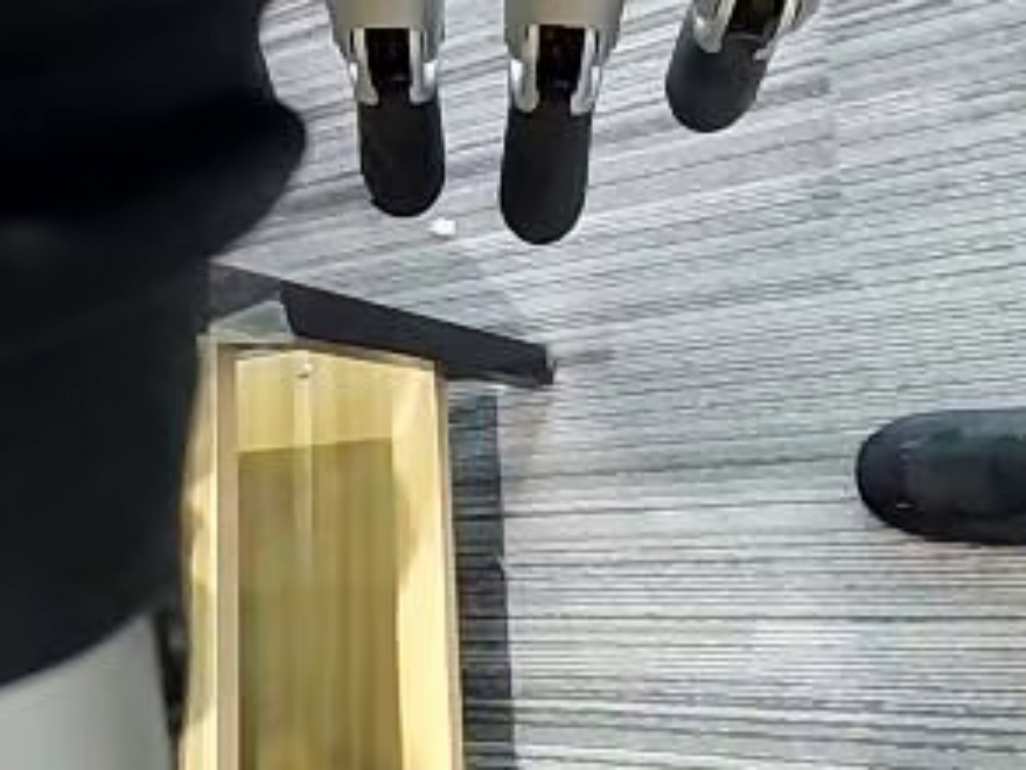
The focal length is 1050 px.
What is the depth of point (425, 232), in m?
0.707
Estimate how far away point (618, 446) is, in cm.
61.6
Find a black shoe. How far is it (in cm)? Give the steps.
Position in the image: (975, 474)
Endpoints: (969, 411), (969, 540)
Apparent span = 540 - 411 = 129 px
Actual span ~ 6.2 cm
Depth = focal length * actual span / apparent span = 1050 * 6.2 / 129 = 50.5 cm
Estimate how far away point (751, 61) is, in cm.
15.4
